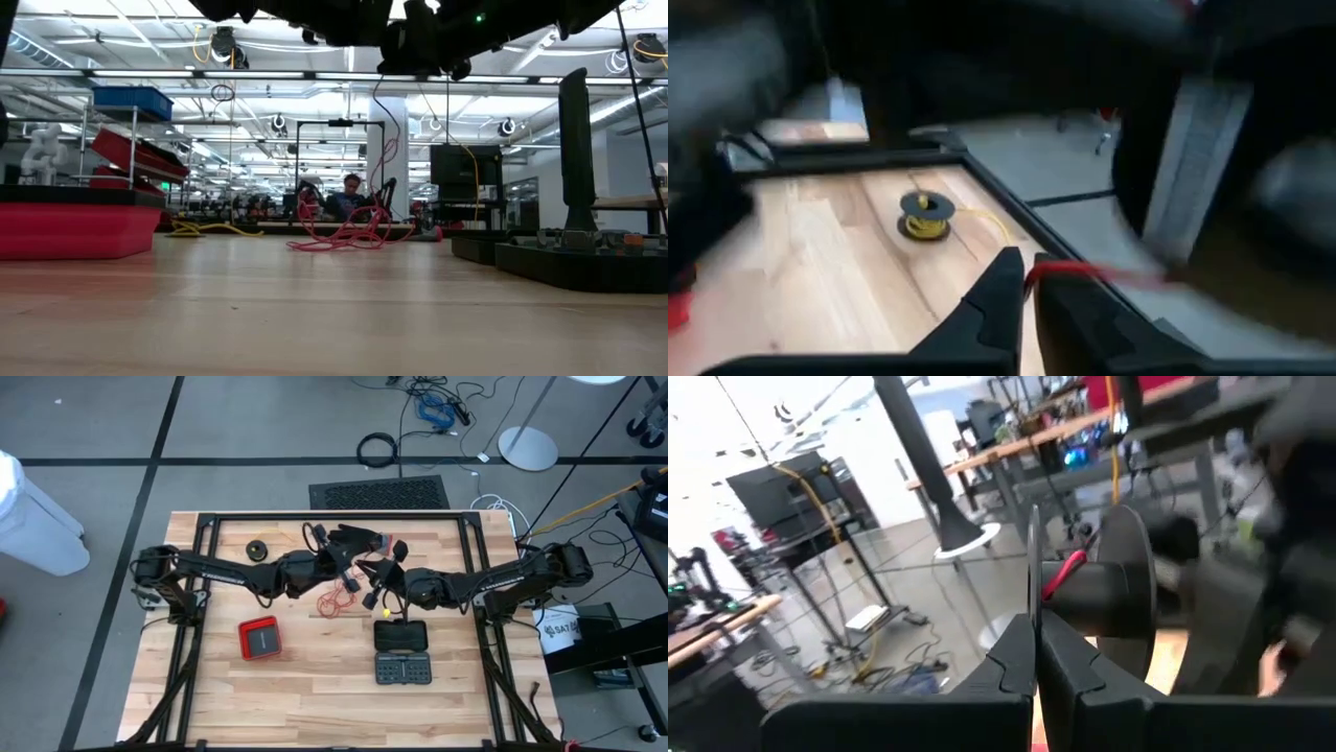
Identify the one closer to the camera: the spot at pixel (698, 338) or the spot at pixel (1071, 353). the spot at pixel (1071, 353)
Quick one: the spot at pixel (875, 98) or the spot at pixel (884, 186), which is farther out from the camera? the spot at pixel (884, 186)
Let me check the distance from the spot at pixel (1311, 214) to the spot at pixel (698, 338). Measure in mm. 403 mm
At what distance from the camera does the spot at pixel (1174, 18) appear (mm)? 81 mm
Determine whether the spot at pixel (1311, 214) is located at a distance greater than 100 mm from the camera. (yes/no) no
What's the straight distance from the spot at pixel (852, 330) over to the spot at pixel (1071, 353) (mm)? 335 mm
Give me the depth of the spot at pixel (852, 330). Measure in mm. 359 mm
